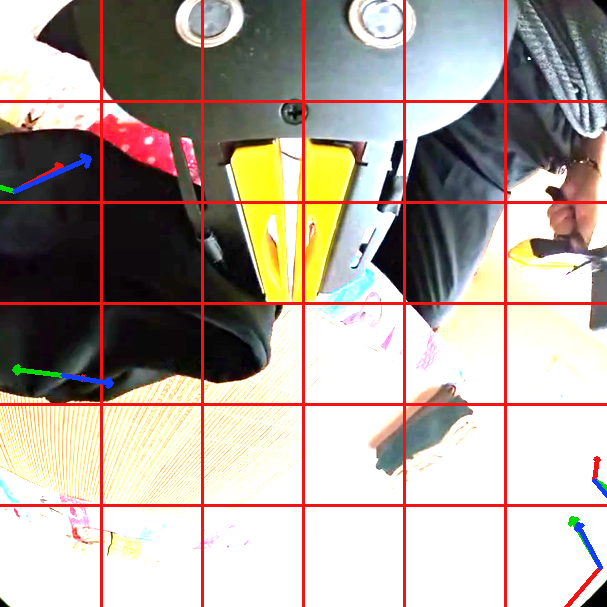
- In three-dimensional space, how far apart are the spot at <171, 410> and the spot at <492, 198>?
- About 658 millimetres.
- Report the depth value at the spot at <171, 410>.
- About 332 millimetres.
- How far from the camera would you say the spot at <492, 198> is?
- About 316 millimetres.
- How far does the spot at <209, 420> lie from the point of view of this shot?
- About 375 millimetres.
